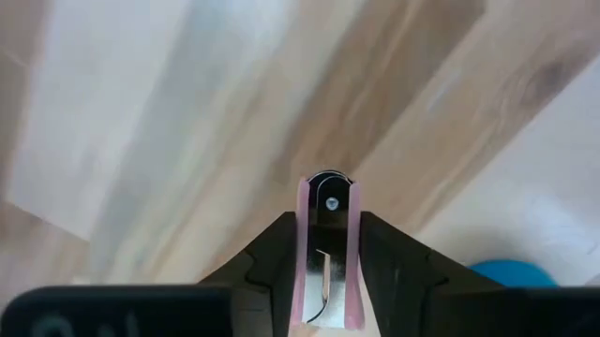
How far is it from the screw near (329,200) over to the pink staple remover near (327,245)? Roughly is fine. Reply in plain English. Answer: From the screw near (329,200) to the pink staple remover near (327,245) it is 15 mm.
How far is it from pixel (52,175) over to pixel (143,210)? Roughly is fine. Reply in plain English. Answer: From pixel (52,175) to pixel (143,210) it is 44 mm.
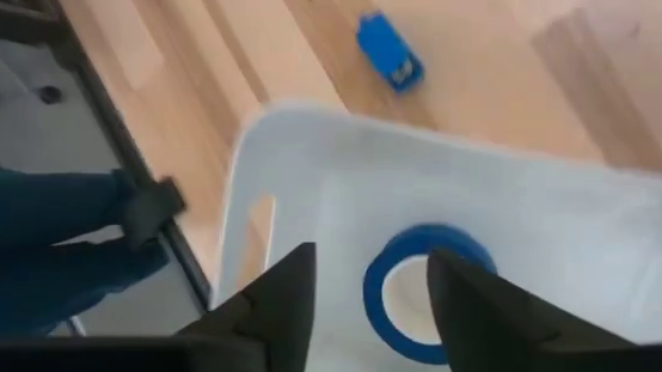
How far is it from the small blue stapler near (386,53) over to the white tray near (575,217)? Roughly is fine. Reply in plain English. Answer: From the small blue stapler near (386,53) to the white tray near (575,217) it is 115 mm.
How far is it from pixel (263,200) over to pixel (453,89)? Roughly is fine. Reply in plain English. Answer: From pixel (263,200) to pixel (453,89) it is 124 mm.
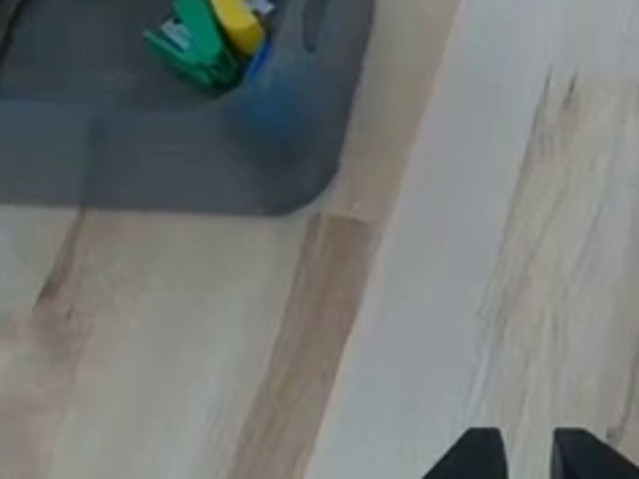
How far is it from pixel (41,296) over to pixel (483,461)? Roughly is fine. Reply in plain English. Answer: From pixel (41,296) to pixel (483,461) it is 300 mm.
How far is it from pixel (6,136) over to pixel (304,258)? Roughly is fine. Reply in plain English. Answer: From pixel (6,136) to pixel (304,258) it is 112 mm.
